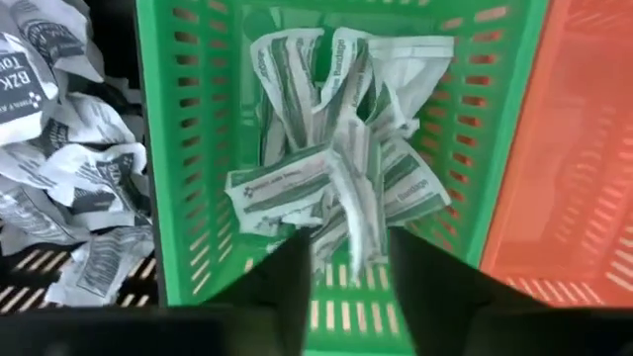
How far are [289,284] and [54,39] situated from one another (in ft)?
0.39

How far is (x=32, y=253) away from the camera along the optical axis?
162mm

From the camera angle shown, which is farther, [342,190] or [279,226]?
[279,226]

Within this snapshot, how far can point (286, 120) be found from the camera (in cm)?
13.0

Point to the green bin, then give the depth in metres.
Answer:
[179, 148], 0.108 metres

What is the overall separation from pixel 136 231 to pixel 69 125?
0.203 feet

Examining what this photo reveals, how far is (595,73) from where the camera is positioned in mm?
141

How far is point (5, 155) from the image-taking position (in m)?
0.12

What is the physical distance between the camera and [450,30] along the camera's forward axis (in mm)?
124

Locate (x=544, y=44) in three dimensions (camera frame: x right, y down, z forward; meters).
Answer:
(0.063, -0.038, 0.089)

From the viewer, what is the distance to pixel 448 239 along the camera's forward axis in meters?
0.12

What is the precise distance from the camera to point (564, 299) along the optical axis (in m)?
0.16

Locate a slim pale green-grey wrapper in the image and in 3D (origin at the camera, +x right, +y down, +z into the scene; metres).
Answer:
(348, 199), at (0.011, 0.006, 0.115)

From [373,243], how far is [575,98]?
0.384ft

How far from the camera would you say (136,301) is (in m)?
0.14

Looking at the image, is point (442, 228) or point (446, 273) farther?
point (442, 228)

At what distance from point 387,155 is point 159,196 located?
86 mm

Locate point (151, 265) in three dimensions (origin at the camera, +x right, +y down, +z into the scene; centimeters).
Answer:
(-8.0, 4.0, 15.2)

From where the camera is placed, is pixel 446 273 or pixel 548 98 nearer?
pixel 446 273
